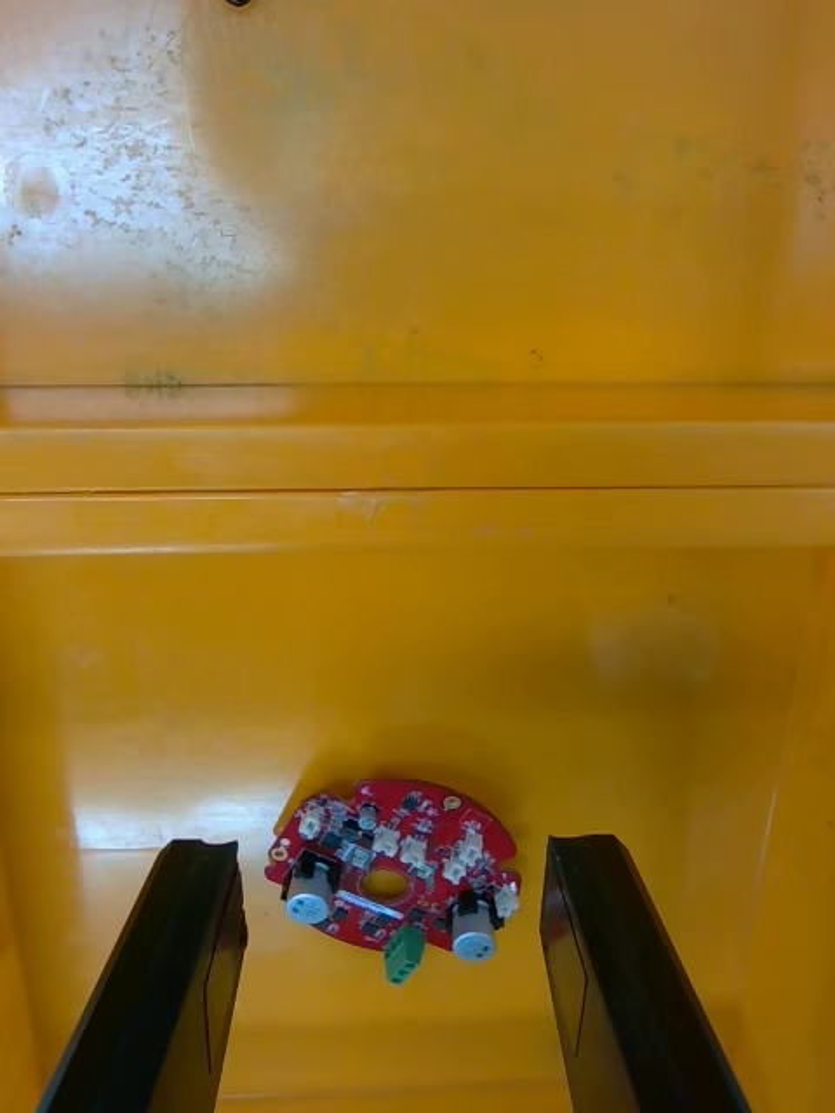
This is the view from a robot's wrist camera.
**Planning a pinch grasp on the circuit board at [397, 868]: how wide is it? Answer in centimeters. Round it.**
9

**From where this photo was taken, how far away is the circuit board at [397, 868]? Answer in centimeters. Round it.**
25

